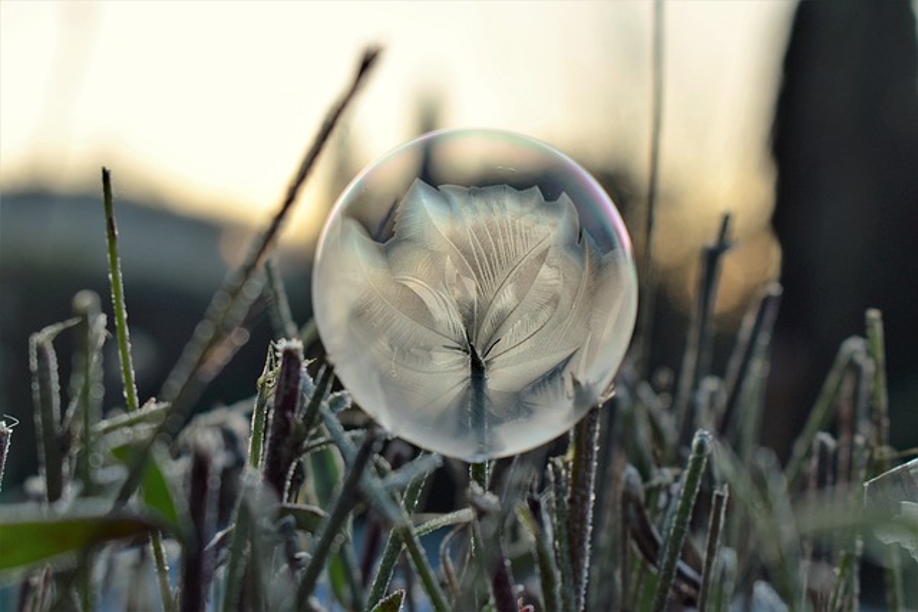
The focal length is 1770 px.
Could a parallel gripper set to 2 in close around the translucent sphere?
yes
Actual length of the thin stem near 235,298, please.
2.0 in.
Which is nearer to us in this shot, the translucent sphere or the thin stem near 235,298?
The thin stem is closest.
